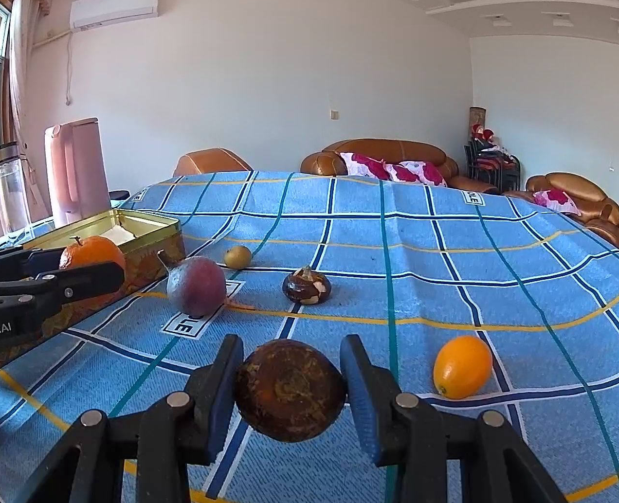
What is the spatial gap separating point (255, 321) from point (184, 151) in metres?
2.53

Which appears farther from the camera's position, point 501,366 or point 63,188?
point 63,188

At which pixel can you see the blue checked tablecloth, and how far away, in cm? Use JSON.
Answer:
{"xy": [456, 242], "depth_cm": 36.0}

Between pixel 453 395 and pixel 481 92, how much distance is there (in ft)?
16.09

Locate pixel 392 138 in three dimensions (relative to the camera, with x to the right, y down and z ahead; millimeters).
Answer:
(980, -1317, 3231)

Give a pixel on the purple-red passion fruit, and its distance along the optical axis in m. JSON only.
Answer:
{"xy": [196, 284], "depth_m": 0.213}

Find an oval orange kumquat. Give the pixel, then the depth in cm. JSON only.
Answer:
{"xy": [462, 367], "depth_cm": 14.1}

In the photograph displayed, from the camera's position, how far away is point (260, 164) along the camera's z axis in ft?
8.83

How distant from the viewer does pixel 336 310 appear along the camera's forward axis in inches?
9.40

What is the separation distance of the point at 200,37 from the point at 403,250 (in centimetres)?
270.9

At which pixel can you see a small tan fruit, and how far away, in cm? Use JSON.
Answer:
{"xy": [237, 257], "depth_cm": 30.4}

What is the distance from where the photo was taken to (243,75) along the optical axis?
7.580 feet

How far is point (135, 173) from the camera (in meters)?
2.19

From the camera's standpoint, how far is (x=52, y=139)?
33.5 cm

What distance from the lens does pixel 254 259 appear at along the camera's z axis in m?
0.34

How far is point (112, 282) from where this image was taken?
14.1cm

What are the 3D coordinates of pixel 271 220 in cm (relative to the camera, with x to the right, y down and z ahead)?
(-5.7, -4.7, 44.7)

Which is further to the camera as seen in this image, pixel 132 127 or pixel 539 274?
pixel 132 127

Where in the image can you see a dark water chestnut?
(306,288)

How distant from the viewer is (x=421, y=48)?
9.862ft

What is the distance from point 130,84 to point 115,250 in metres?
2.62

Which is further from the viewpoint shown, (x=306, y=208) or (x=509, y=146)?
(x=509, y=146)
